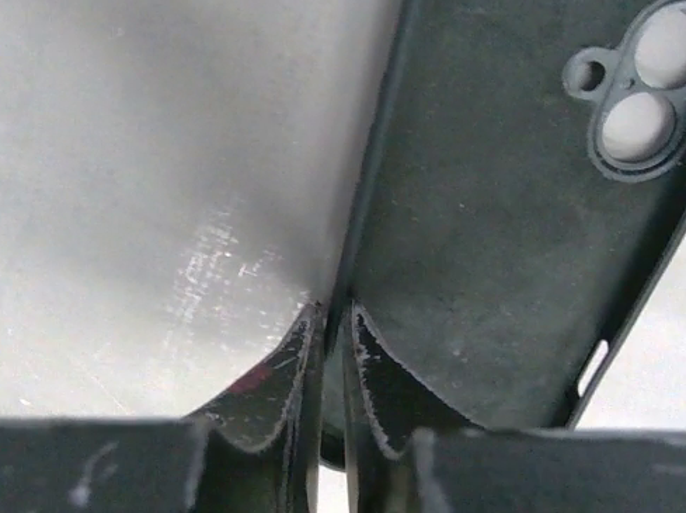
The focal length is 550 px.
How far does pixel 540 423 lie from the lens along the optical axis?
0.534 feet

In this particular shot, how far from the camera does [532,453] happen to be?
3.3 cm

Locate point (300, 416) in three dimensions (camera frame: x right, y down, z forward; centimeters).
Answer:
(-0.6, 2.2, 7.7)

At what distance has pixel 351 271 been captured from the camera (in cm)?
14.0

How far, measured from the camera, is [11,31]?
0.391 feet

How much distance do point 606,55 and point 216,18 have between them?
3.27 inches

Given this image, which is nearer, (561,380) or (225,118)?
(225,118)

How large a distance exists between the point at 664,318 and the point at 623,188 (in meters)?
0.051

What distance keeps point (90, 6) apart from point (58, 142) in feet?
0.110

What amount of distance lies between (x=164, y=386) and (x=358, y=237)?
8.0 cm

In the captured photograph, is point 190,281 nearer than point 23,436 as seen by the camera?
No

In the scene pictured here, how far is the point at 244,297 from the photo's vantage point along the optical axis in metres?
0.153

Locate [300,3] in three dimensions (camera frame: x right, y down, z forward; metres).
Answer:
(-0.009, -0.054, 0.115)

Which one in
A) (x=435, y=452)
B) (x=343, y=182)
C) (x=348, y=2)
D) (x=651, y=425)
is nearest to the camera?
(x=435, y=452)

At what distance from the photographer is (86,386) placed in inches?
6.67

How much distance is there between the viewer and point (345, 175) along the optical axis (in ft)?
0.441

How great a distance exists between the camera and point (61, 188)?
0.450 feet

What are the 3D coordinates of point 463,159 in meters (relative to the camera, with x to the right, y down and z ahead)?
(0.027, -0.022, 0.123)

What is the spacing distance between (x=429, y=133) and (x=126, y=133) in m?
0.071

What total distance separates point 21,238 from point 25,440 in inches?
5.11

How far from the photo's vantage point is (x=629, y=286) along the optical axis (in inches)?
5.42

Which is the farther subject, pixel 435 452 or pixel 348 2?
pixel 348 2

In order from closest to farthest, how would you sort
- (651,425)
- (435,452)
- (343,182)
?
1. (435,452)
2. (343,182)
3. (651,425)
